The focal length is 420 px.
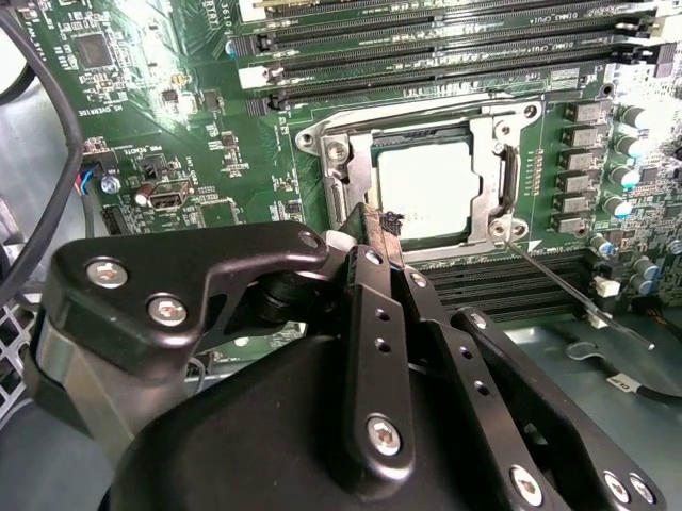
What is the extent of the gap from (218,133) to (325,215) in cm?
5.8

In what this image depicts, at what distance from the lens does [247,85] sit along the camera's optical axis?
149 millimetres

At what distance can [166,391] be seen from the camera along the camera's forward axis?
0.07 m

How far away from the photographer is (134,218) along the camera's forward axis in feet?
0.63

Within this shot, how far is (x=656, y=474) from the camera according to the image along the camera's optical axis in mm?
165

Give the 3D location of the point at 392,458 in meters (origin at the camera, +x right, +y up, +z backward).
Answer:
(0.008, -0.030, -0.062)

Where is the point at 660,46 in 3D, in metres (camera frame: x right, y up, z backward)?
(0.113, 0.073, -0.147)

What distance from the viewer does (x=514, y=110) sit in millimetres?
173

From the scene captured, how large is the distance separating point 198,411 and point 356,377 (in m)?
0.03

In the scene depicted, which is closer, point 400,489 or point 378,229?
point 400,489

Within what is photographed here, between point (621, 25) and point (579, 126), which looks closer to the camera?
point (621, 25)

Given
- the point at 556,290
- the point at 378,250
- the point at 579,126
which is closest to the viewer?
the point at 378,250

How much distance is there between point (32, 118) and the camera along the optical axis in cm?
18.1

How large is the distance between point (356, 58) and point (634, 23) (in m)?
0.10

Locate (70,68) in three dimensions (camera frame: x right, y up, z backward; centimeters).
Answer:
(-10.3, 7.1, -16.0)

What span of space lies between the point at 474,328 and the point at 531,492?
0.166ft

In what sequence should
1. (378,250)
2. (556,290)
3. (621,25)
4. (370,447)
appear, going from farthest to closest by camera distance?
(556,290), (621,25), (378,250), (370,447)

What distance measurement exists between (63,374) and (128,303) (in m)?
0.02

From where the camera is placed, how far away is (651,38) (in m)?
0.15

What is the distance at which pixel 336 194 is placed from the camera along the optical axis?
0.18 m

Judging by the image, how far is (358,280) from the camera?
10.7 centimetres

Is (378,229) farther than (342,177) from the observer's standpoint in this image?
No

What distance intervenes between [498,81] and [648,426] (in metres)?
0.16
